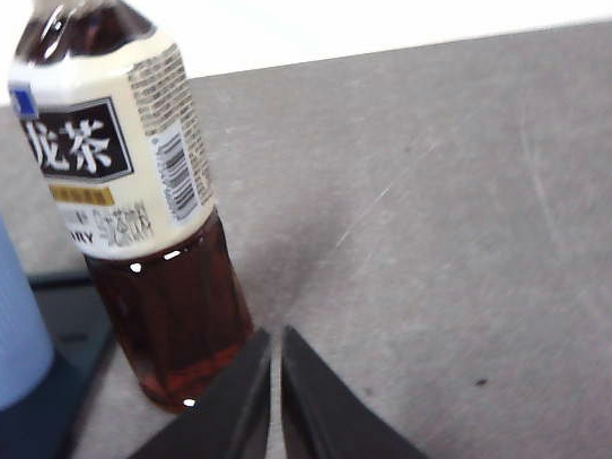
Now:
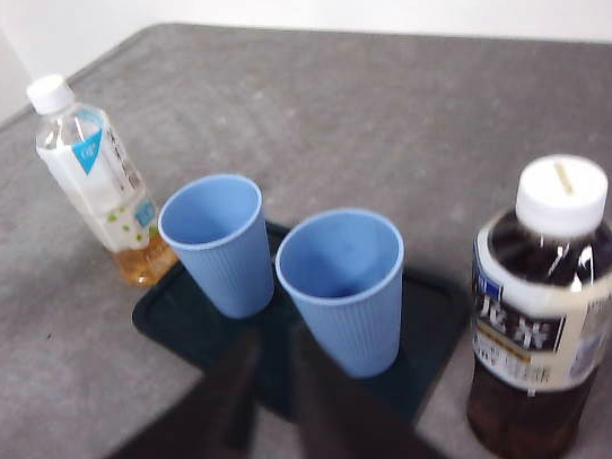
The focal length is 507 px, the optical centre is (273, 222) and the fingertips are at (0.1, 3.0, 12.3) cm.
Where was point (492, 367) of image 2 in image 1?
[96, 251]
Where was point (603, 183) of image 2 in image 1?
out of view
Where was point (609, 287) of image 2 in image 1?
[147, 50]
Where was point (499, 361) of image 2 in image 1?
[93, 230]
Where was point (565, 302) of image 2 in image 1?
[98, 73]
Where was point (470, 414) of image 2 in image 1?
[141, 382]
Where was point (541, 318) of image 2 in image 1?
[82, 109]
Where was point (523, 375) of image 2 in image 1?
[122, 234]
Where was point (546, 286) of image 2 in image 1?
[68, 58]
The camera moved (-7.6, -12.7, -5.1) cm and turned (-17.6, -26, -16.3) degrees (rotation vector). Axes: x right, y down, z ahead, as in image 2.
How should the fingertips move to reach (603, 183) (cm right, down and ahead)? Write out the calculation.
Same point in image 1: out of view, so can't triangulate
Depth ≈ 19.7 cm
Right of the camera = (x - centre x) · depth / focal length = (603 - 273) · 19.7 / 507 = 12.8 cm
Down from the camera = (y - centre y) · depth / focal length = (183 - 222) · 19.7 / 507 = -1.5 cm
Offset = (right, down, depth) - fingertips = (12.8, -1.5, 19.7) - (0.1, 3.0, 12.3) = (12.7, -4.5, 7.4) cm
Between the fingers? no
